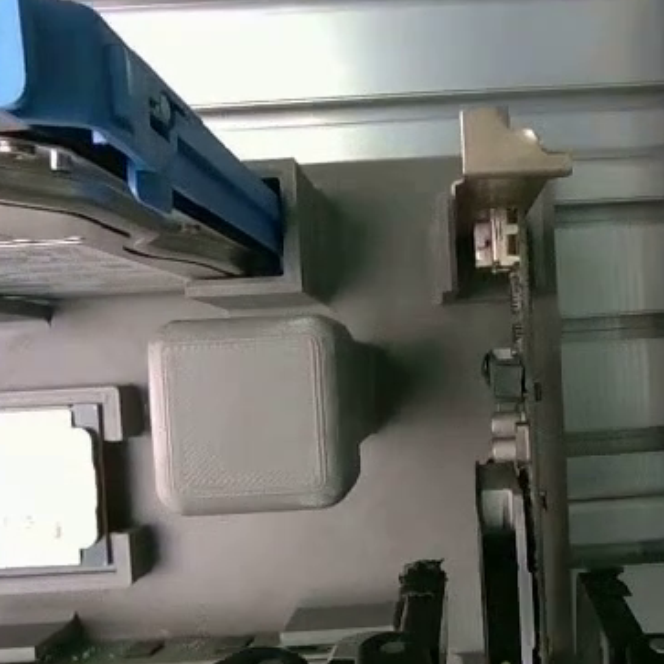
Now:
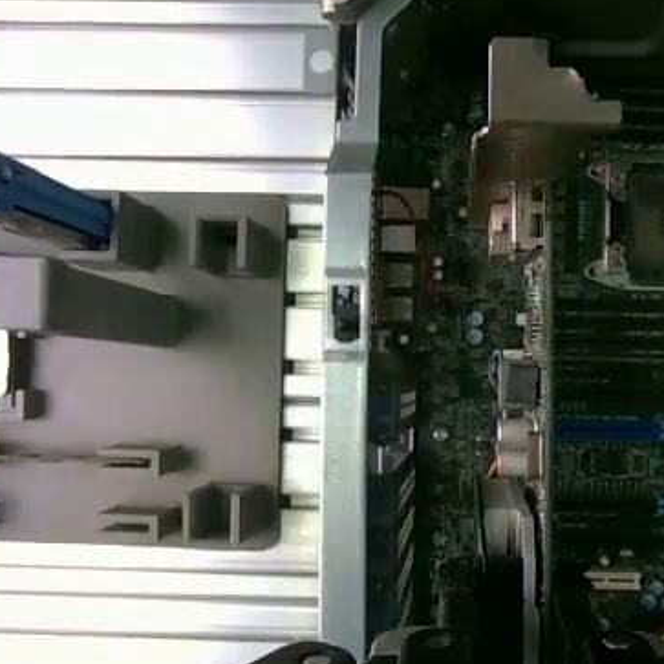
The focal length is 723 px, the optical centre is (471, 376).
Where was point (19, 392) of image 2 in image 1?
[118, 536]
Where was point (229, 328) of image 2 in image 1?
[472, 391]
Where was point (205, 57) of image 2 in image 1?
out of view
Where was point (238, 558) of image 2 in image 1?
out of view
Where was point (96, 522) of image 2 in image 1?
out of view
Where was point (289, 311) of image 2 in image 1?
[567, 354]
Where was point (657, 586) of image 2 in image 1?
out of view
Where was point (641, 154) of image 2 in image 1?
out of view
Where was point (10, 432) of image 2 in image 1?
[104, 605]
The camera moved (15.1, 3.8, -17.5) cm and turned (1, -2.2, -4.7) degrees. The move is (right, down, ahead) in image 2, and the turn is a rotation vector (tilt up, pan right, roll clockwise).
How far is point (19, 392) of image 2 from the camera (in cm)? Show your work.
Match in image 1: (118, 536)
Lens distortion: small
Corrected for the turn = (118, 536) rotated by (-1, 2.2, 4.7) degrees = (138, 518)
Disparity in y = 518 - 392 = 126 px
Pixels from centre = 518 - 376 = 142 px
Depth = (focal length * move down - pixels from centre * move ahead) / disparity = (723 * 3.8 - 142 * (-17.5)) / 126 = (2747.4 - (-2485)) / 126 = 5232.4 / 126 = 41.5 cm
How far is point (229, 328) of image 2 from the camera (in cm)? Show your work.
Match in image 1: (472, 391)
Lens distortion: small
Corrected for the turn = (472, 391) rotated by (-1, 2.2, 4.7) degrees = (498, 405)
Disparity in x = 498 - 229 = 269 px
Pixels from centre = 498 - 471 = 27 px
Depth = (focal length * move right - pixels from centre * move ahead) / disparity = (723 * 15.1 - 27 * (-17.5)) / 269 = (10917.3 - (-472.5)) / 269 = 11389.8 / 269 = 42.3 cm
